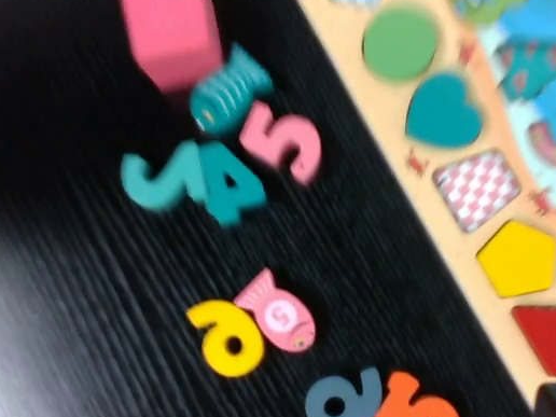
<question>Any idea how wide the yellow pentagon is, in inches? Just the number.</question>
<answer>1.5</answer>
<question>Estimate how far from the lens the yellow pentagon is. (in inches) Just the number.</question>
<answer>12.5</answer>
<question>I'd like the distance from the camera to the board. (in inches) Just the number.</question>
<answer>12.7</answer>
